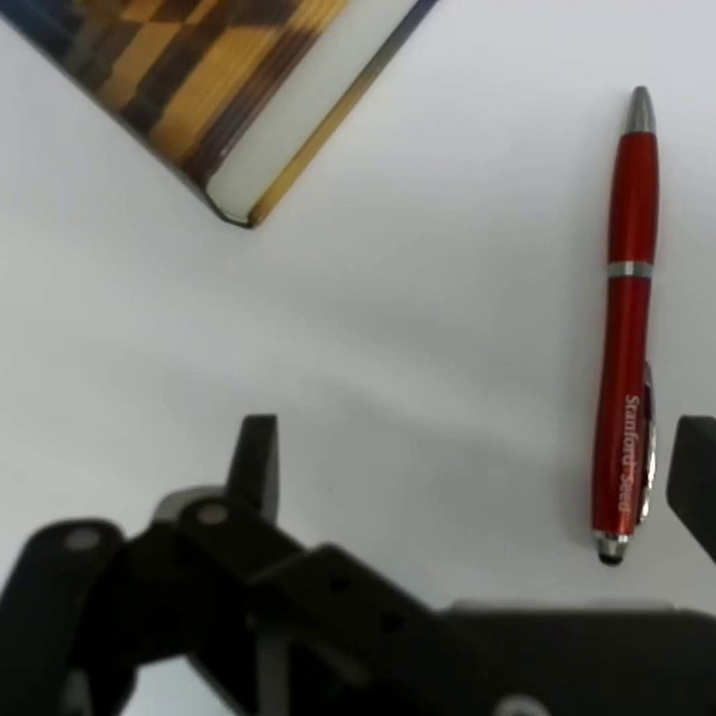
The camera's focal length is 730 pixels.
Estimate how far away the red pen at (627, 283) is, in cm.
21.0
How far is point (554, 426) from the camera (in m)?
0.213
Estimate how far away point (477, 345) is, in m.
0.224
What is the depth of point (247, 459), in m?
0.135
